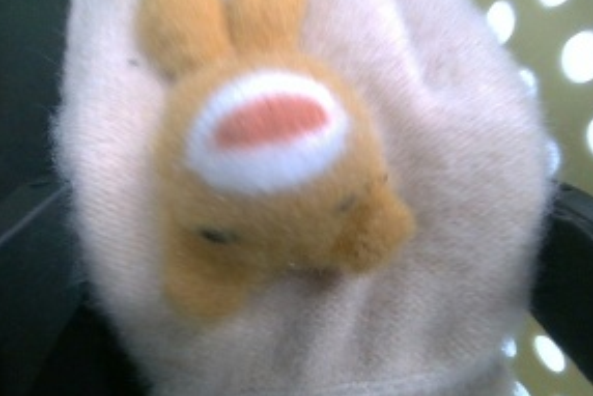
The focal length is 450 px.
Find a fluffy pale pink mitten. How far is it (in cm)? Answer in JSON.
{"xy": [407, 295], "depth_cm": 7.7}
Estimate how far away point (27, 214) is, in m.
0.07
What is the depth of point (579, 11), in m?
0.08
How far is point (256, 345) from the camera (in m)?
0.08
